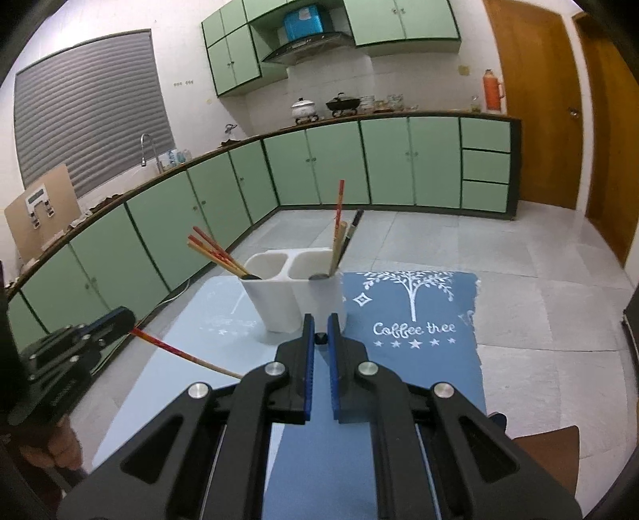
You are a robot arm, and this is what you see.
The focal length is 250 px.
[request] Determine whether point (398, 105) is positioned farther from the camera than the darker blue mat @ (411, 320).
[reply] yep
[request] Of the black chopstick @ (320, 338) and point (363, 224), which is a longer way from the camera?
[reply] point (363, 224)
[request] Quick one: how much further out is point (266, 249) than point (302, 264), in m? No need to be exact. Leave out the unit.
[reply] 1.4
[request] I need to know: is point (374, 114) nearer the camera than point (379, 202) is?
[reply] yep
